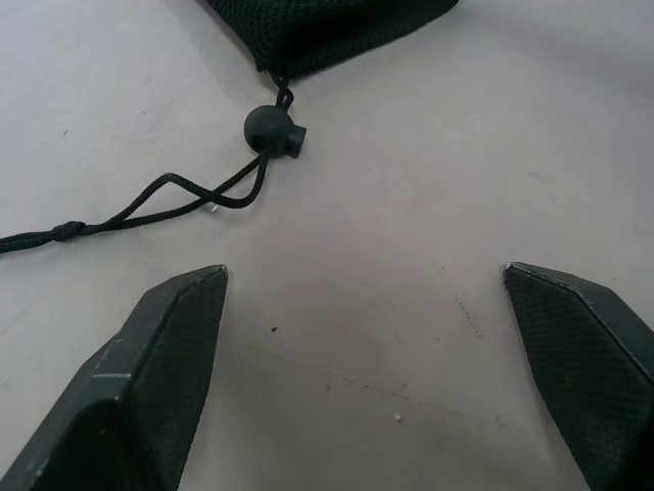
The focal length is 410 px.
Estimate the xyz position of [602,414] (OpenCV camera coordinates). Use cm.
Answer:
(4.5, 2.8, 6.6)

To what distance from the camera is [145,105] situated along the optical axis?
141 millimetres

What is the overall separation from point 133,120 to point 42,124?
32 mm

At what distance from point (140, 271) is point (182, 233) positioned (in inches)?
0.59

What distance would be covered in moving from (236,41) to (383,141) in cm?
7.7

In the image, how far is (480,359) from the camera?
0.095 meters

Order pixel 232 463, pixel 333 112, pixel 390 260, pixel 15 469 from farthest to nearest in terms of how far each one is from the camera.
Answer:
pixel 333 112 → pixel 390 260 → pixel 232 463 → pixel 15 469

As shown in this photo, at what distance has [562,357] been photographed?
0.251 feet

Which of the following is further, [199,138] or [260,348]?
[199,138]

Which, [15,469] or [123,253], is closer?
[15,469]

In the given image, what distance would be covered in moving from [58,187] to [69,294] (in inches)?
1.48

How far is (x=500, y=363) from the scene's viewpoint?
9.4 centimetres

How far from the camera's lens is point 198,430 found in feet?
0.288

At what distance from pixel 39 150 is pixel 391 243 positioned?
0.119 metres

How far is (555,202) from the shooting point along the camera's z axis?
0.115 meters

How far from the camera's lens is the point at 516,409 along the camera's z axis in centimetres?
8.9

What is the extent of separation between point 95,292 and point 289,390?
5.8 centimetres

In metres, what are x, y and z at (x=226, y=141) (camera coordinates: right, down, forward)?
(-0.033, -0.034, 0.129)

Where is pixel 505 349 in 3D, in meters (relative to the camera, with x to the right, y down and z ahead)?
(0.042, 0.024, 0.096)

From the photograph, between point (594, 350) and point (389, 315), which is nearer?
point (594, 350)

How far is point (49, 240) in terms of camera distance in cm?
11.1

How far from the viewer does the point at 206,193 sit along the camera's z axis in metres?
0.110

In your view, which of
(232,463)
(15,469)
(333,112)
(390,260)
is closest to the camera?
(15,469)
